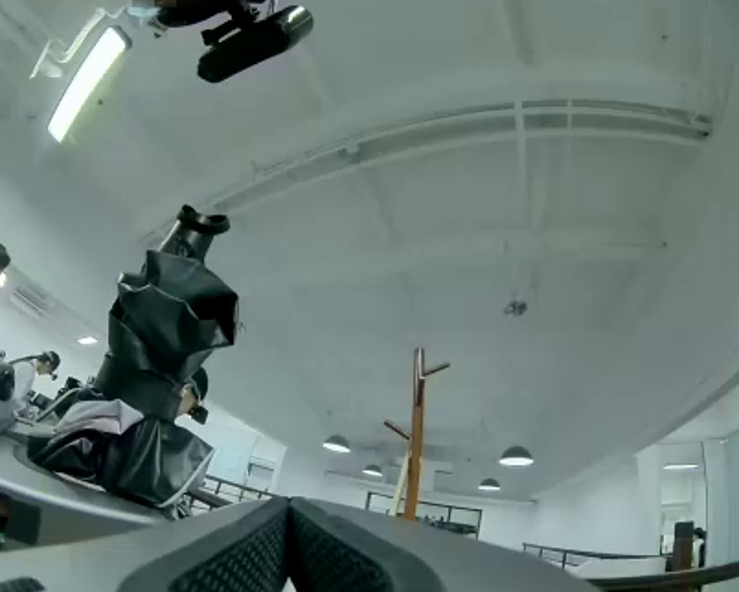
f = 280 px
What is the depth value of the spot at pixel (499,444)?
571.2 cm
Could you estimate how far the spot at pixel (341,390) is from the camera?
534.1 cm
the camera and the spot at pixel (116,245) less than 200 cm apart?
No
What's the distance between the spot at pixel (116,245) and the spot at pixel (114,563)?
420.6 cm
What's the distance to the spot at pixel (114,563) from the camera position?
2.7 cm
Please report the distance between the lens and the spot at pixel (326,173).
233.8 cm
